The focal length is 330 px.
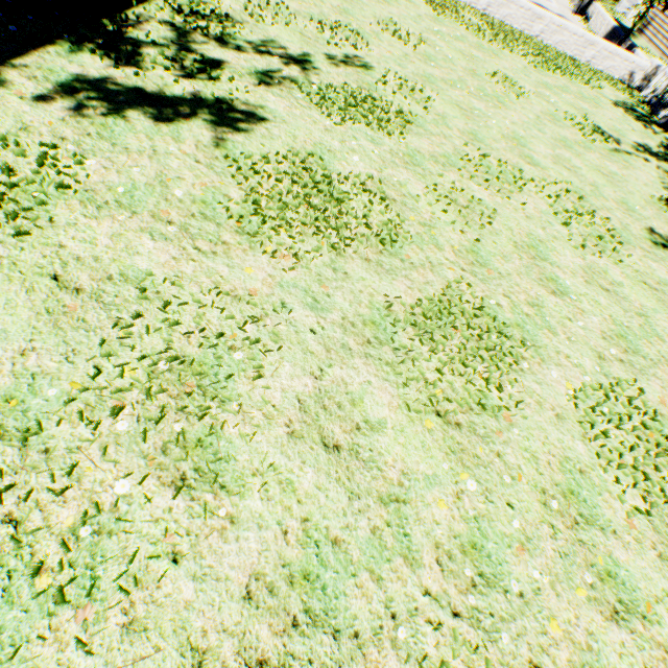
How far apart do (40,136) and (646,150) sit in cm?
1528

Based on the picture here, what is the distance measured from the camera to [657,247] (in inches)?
281

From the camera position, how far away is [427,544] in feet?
9.44

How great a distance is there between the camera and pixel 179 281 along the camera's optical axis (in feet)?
11.4

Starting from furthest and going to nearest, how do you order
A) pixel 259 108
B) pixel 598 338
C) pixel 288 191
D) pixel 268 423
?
pixel 259 108, pixel 598 338, pixel 288 191, pixel 268 423

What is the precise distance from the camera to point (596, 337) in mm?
4992

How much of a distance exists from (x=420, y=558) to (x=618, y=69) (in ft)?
68.7

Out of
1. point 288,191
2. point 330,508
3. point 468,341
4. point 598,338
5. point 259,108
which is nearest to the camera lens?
point 330,508

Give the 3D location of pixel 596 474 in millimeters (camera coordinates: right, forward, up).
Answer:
(2937, 3736, -1570)

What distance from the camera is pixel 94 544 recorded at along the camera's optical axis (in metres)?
2.29

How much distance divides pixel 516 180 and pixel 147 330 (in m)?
7.41

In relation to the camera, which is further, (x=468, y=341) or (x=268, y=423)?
(x=468, y=341)

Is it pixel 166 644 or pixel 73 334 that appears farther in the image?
pixel 73 334

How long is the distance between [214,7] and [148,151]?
5.31 metres

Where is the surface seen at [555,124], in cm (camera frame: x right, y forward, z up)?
(624, 939, 588)

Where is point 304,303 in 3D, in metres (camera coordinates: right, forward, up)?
(-0.34, 3.81, 0.35)

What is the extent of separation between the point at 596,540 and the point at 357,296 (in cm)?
351

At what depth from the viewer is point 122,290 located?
3.28 m

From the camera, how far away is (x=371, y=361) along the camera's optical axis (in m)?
3.66

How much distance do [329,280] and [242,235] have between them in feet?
3.90

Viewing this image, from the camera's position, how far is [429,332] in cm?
408

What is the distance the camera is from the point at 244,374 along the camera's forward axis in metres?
3.19

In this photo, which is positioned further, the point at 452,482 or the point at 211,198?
the point at 211,198
